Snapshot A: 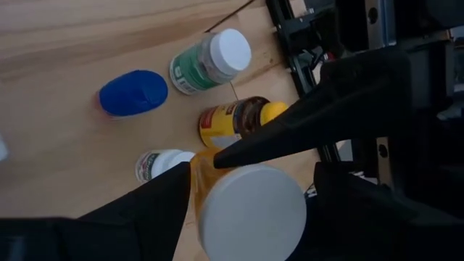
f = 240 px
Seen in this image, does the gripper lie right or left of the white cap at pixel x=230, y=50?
right
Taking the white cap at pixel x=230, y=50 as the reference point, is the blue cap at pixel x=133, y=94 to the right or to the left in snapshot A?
left
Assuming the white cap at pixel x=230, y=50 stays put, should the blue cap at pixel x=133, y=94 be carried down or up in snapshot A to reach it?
up
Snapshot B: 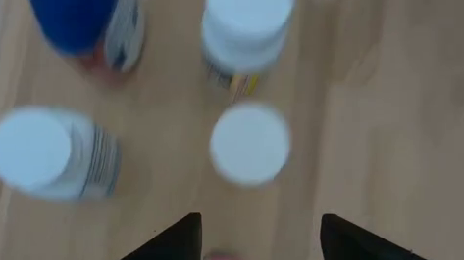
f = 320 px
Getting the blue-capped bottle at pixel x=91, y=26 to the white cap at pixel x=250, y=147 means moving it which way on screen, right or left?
right
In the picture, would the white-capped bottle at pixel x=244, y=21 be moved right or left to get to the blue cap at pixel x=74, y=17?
left
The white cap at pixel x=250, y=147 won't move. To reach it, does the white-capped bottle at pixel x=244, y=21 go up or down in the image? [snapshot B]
down
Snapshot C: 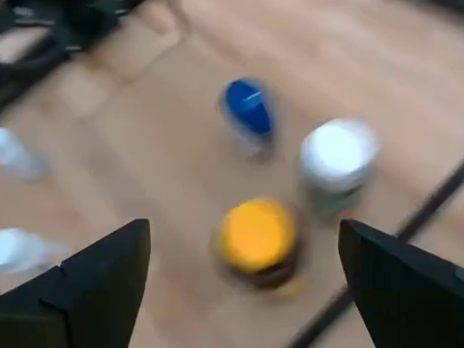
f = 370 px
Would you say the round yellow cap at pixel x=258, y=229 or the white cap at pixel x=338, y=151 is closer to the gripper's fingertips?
the round yellow cap
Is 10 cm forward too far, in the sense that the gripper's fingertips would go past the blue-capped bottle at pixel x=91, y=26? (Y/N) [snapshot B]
Y
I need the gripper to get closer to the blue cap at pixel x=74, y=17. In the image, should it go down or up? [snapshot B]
up
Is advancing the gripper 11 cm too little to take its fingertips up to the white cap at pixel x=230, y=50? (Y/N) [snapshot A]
Y
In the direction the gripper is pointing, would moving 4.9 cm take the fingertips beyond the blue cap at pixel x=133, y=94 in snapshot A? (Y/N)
N
